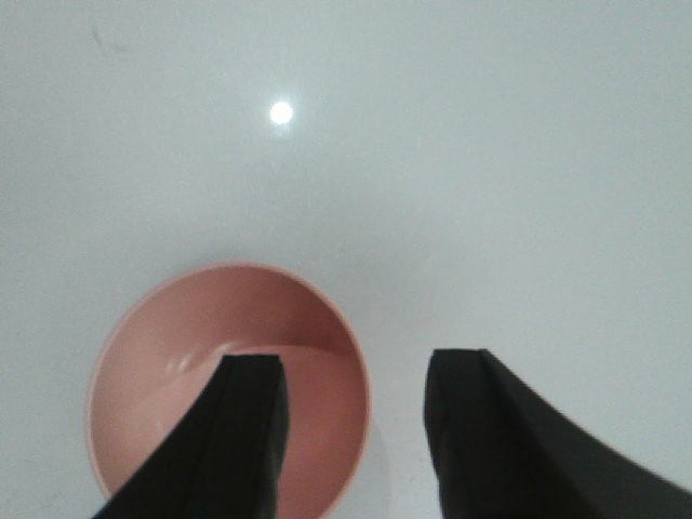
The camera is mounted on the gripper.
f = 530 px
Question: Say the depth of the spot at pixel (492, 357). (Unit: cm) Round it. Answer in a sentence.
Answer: From the viewpoint of this photo, the spot at pixel (492, 357) is 10 centimetres away.

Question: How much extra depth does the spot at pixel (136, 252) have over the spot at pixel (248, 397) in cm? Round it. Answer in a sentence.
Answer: From the camera, the spot at pixel (136, 252) is more distant than the spot at pixel (248, 397) by 23 centimetres.

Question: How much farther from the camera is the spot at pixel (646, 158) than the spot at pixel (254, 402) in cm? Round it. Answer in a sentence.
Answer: Along the optical axis, the spot at pixel (646, 158) is offset behind the spot at pixel (254, 402) by 25 centimetres.

